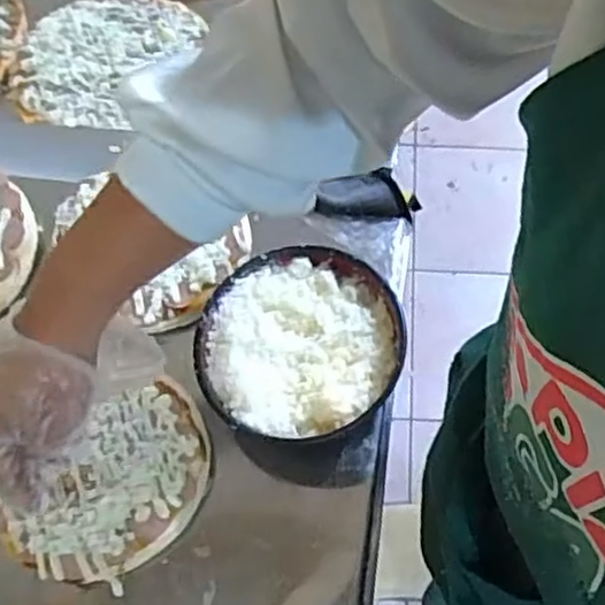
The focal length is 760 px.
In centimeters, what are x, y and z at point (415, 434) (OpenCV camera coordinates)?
(21.1, 24.1, 138.9)

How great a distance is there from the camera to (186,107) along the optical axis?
376mm

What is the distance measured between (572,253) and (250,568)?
0.38 m

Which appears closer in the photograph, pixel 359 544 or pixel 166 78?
pixel 166 78

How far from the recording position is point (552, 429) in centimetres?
26.1

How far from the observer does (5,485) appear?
19.06 inches

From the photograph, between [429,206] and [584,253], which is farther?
[429,206]

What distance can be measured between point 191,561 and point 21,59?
1.830 feet

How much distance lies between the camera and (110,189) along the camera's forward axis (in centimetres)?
42.1

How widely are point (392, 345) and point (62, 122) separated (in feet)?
1.45

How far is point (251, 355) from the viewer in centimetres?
54.6

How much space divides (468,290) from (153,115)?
47.62 inches

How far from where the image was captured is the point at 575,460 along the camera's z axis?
24.8 cm

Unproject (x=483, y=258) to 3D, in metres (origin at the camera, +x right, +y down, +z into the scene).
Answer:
(0.377, -0.092, 1.540)

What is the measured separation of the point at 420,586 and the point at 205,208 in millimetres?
1041

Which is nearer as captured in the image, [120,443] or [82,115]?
[120,443]

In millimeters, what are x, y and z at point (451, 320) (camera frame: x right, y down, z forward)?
(304, 36, 1517)

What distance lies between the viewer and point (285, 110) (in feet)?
1.24

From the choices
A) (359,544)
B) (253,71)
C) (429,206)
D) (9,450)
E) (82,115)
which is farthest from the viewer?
(429,206)

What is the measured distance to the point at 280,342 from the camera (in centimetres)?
54.8

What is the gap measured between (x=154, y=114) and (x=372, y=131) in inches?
4.19

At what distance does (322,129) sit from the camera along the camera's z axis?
39.1 cm

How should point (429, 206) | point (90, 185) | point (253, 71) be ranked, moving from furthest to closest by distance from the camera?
point (429, 206) → point (90, 185) → point (253, 71)
